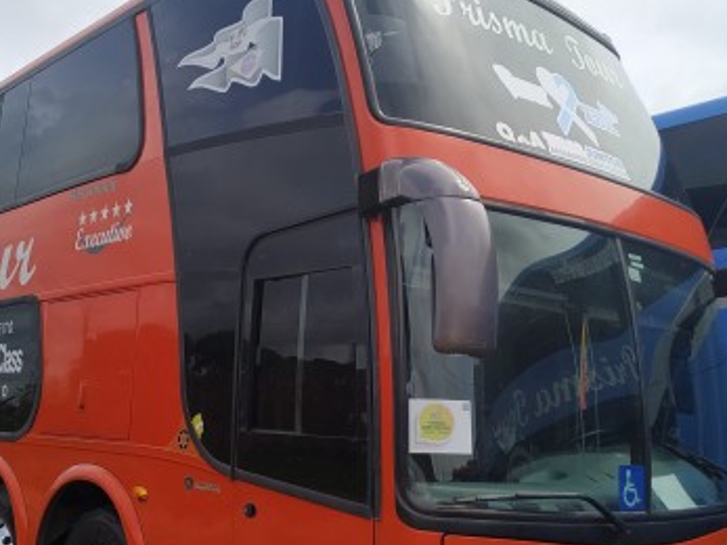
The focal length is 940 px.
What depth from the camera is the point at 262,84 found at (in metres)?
4.75

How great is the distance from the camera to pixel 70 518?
5885mm

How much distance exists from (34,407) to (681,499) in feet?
13.4

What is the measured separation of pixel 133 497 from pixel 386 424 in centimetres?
204

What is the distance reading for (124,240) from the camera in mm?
5523

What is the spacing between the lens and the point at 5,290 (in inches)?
263

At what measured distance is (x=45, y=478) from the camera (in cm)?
595

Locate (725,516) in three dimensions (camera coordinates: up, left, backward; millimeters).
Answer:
(-1214, -1789, -4754)

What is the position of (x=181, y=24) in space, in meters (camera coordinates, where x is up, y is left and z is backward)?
(1.45, 1.07, -5.50)

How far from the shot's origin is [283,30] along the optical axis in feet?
15.4

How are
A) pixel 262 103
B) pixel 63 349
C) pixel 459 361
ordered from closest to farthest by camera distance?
pixel 459 361, pixel 262 103, pixel 63 349

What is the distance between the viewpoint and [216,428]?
4.58 metres

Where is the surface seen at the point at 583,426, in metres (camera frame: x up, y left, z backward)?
(-0.67, -0.95, -4.13)

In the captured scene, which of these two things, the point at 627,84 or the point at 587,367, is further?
the point at 627,84

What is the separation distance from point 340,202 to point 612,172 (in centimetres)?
165

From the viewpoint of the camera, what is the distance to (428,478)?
3688 millimetres

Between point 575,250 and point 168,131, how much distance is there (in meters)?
2.39

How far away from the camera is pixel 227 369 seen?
4581mm

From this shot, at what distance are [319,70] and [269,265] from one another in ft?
3.09

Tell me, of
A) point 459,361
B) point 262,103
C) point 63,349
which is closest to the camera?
point 459,361

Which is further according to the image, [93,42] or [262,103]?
[93,42]

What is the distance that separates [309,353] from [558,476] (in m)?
1.19

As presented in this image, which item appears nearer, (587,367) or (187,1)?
(587,367)
